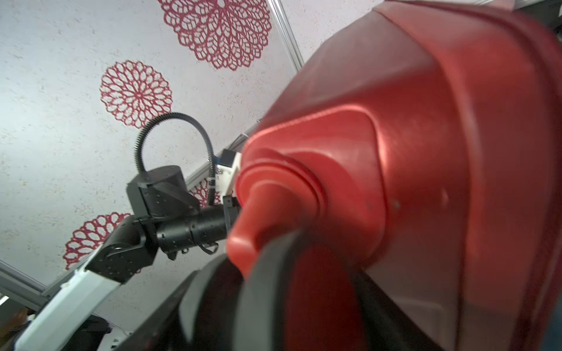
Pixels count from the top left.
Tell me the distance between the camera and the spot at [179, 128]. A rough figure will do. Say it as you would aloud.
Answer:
twenty-six inches
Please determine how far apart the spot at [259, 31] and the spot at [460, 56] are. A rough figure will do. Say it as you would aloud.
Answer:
thirty-three inches
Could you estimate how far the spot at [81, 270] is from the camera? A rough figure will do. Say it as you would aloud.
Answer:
eleven inches
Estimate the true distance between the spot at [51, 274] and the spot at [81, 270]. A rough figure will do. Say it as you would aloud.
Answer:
seventeen inches
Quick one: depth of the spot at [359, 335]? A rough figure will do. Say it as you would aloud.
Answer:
three inches
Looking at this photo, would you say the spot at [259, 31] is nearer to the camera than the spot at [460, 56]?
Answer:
no
